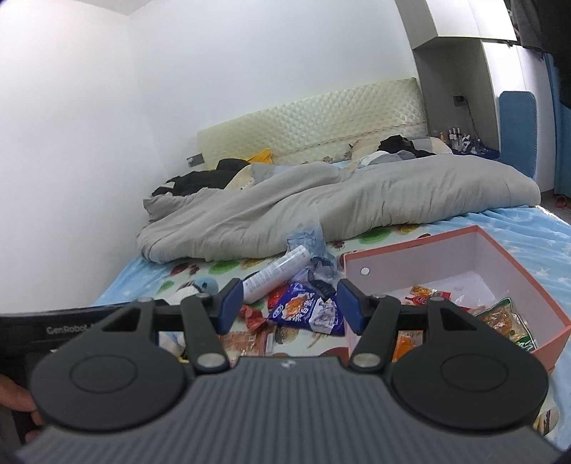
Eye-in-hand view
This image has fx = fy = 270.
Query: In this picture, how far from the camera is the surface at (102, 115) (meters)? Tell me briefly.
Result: Its depth is about 1.5 m.
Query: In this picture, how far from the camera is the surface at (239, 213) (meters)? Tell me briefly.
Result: Its depth is about 0.9 m.
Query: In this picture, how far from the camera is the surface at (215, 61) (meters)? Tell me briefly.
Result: Its depth is about 1.9 m.
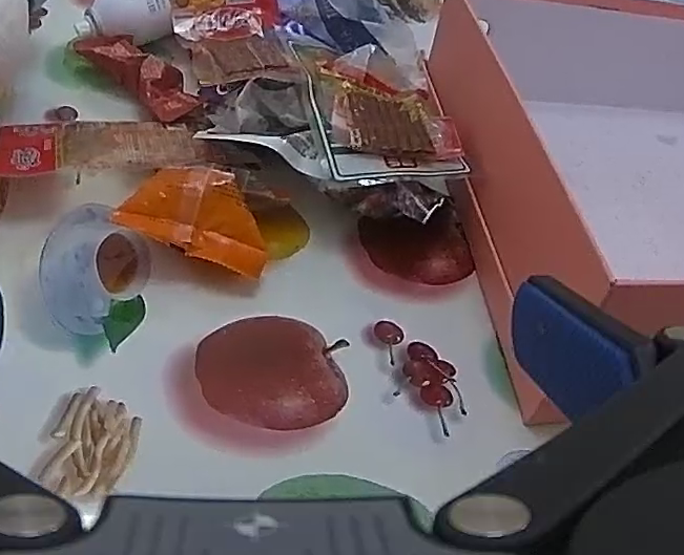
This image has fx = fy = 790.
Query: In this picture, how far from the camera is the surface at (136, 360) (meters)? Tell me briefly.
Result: Its depth is about 0.4 m.
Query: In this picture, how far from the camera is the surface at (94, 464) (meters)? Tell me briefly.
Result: Its depth is about 0.4 m.
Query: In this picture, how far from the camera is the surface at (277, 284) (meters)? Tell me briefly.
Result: Its depth is about 0.5 m.
